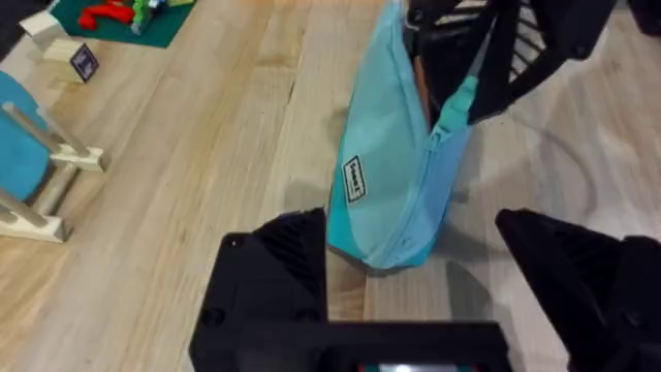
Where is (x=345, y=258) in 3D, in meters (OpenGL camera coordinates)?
(0.014, -0.053, -0.288)

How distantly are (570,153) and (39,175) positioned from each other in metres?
0.460

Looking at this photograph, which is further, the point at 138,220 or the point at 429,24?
the point at 138,220

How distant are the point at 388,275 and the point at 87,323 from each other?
216 mm

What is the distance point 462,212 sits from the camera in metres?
0.309

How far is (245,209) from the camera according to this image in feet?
1.016

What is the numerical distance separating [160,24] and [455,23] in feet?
1.197

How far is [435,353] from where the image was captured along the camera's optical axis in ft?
0.275

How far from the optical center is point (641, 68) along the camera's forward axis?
39.8 cm

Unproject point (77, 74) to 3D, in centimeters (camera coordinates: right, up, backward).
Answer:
(-24.9, 11.4, -37.5)

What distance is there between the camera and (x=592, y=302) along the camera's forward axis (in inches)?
4.80

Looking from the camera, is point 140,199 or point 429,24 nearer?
point 429,24

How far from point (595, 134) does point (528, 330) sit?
0.207 m

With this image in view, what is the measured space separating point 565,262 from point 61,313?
30.9 centimetres

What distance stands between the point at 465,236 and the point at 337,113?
0.164m

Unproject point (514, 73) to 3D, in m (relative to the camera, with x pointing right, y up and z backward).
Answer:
(0.099, 0.061, -0.199)

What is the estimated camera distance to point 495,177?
0.327 metres

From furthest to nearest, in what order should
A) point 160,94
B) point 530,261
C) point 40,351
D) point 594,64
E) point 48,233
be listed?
point 594,64 → point 160,94 → point 48,233 → point 40,351 → point 530,261

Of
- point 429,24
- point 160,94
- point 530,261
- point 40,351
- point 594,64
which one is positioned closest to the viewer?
point 530,261

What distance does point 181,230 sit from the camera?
11.79 inches

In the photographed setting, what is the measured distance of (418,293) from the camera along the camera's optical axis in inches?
10.77

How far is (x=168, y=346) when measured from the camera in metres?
0.254

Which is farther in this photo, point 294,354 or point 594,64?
point 594,64
